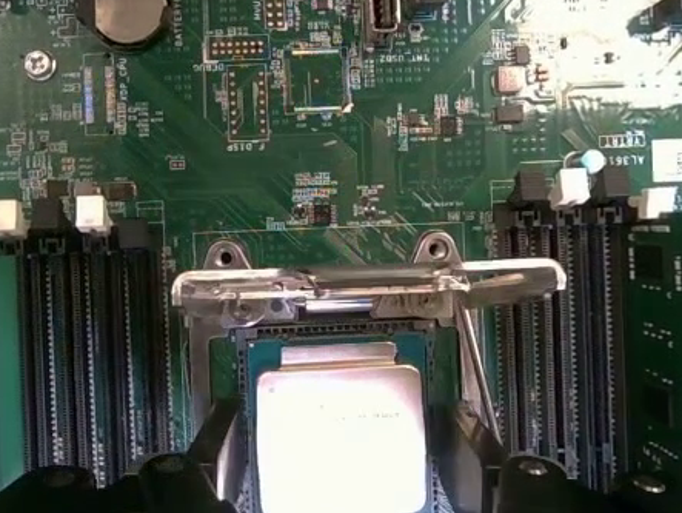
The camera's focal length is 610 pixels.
From where this photo was taken, how far away is the spot at <456, 239> (cm)?

16.6 cm

Please verify whether the lens is less than 10 cm from the spot at <56, 367>. (yes/no)

No

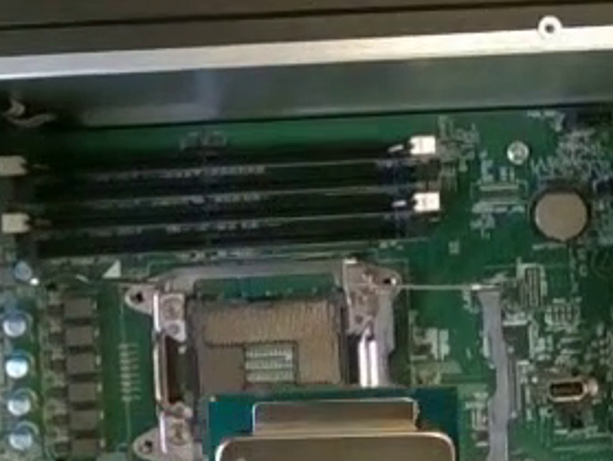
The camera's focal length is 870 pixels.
From where this photo was taken, how far away is the spot at <170, 187> (cm)?

32.5 cm

Please verify whether the lens is less than 60 cm from the spot at <218, 288>. (yes/no)

Yes

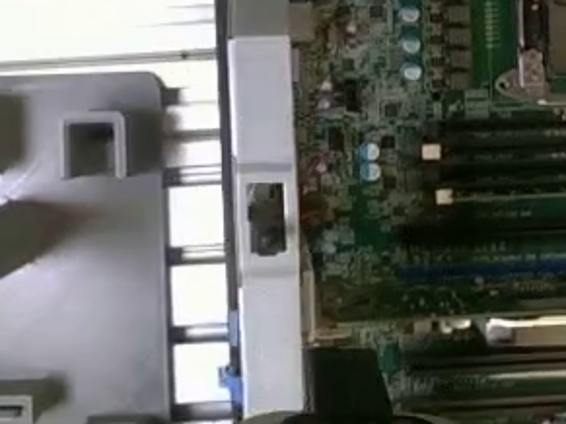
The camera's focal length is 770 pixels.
From where this photo was taken, how far away is the spot at <261, 339> (cm)?

20.9 cm

Please verify whether the lens is less than 10 cm from the spot at <288, 179>. (yes/no)

No

